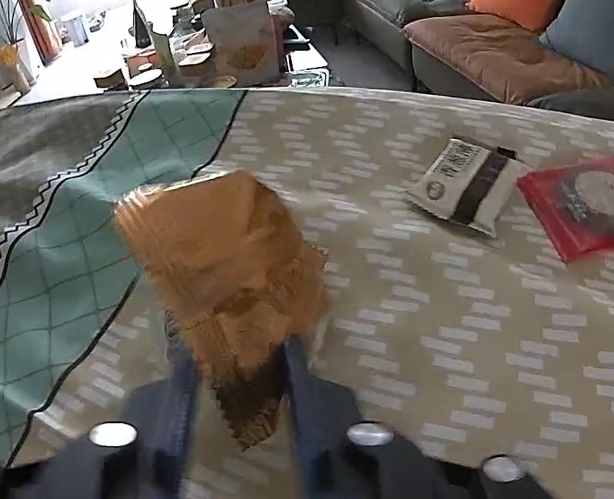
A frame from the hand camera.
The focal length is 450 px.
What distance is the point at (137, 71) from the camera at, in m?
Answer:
It's about 1.035 meters away.
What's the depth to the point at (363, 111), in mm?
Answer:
Looks like 262 millimeters.
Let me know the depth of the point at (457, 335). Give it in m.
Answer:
It's 0.163 meters away.
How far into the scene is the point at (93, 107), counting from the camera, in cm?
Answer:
Its depth is about 30.9 centimeters.
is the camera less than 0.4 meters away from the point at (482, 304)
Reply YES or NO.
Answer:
YES
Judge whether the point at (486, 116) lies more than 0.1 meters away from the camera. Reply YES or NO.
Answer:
YES
